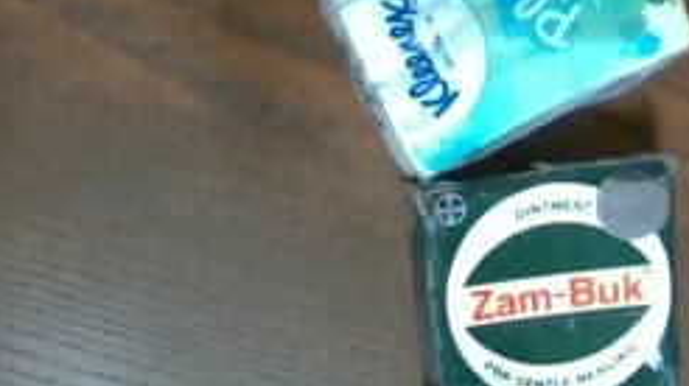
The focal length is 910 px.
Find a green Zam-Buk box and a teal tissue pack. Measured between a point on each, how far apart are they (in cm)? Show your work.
Green Zam-Buk box: at (544, 255), depth: about 22.2 cm
Teal tissue pack: at (508, 12), depth: about 20.2 cm
Gap across the image: about 5.4 cm
Depth gap = 22.2 - 20.2 = 2.0 cm
Total distance = sqrt(gap across the image^2 + depth gap^2) = sqrt(5.4^2 + 2.0^2) = 5.8 cm
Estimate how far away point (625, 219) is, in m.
0.221
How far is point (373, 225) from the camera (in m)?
0.243
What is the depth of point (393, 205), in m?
0.242
